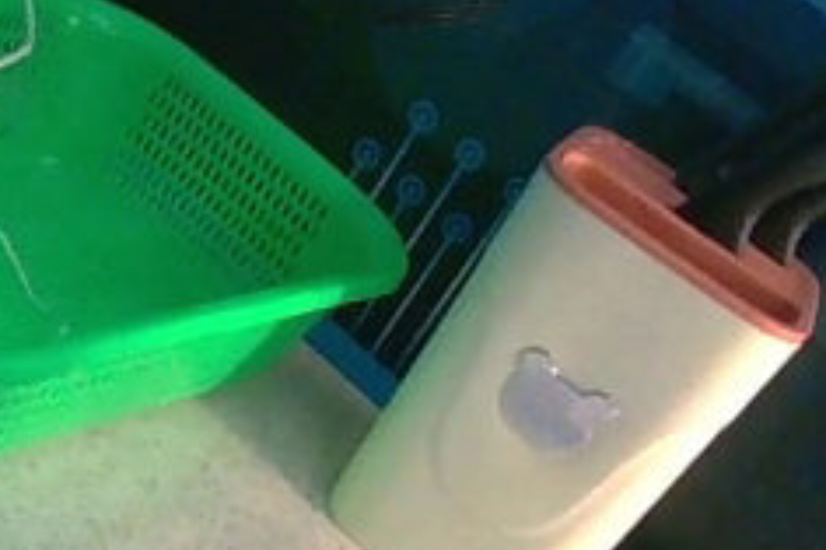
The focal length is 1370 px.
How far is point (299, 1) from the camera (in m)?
0.825
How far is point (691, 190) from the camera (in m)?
0.625
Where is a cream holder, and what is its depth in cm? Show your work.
Pixel: (572, 425)
Edge pixels: (452, 316), (676, 477)
Size in the image = sqrt((676 - 452)^2 + (477 - 316)^2) = 276 px
True size ≈ 11.8 cm
Distance from the camera = focal length * true size / size in the image = 1370 * 11.8 / 276 = 58.6 cm
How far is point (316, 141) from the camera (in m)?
0.834
